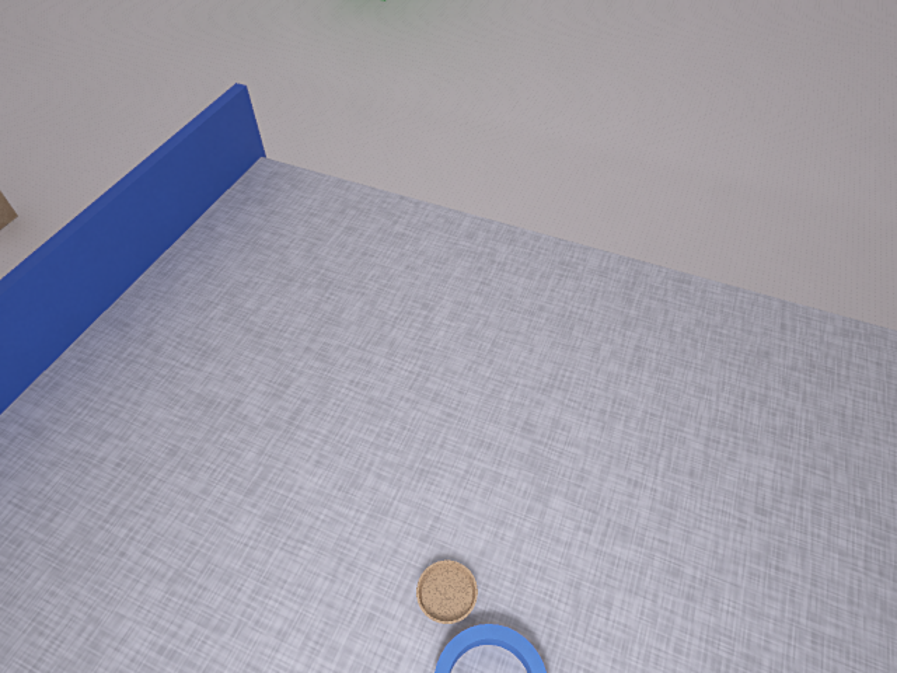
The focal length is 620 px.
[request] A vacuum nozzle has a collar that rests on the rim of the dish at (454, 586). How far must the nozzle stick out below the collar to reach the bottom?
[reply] 1 cm
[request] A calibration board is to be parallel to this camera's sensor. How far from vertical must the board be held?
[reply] 51 degrees
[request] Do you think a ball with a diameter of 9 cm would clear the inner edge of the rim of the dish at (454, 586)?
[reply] nope
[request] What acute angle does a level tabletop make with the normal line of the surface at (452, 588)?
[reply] 90 degrees
